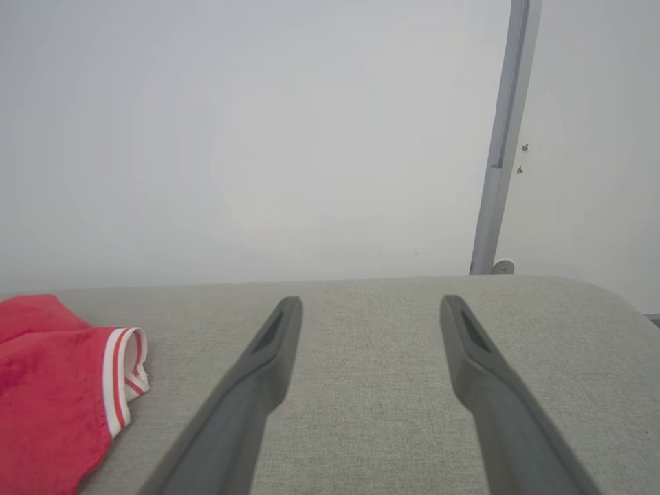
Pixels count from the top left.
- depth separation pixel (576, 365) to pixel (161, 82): 20.3 cm
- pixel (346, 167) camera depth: 53.3 cm
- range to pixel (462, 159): 52.1 cm
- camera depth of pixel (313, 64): 46.7 cm
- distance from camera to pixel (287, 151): 52.3 cm
